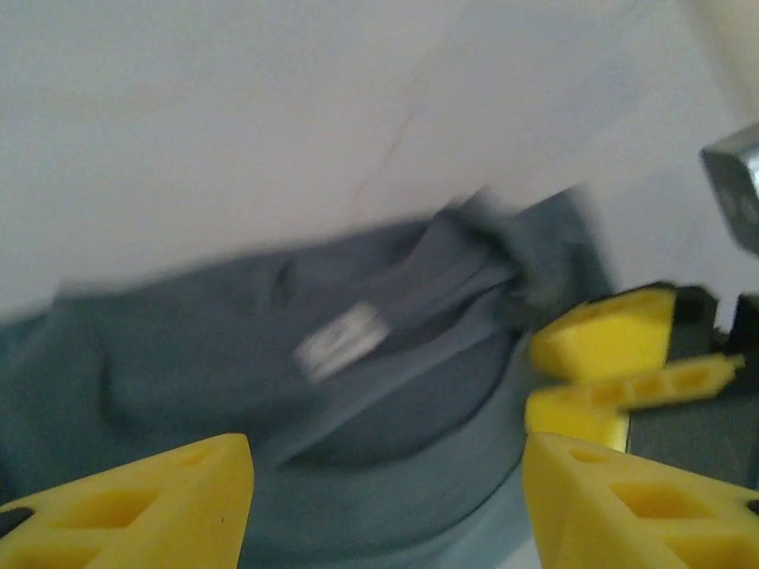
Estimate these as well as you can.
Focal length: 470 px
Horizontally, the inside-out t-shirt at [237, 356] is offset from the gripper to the left.
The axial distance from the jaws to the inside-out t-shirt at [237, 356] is 9.2 centimeters.
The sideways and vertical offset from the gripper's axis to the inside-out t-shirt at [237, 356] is 6.2 centimeters to the left and 3.9 centimeters down.
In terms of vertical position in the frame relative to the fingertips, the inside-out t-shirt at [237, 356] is further up.
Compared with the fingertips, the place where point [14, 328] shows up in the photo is higher.
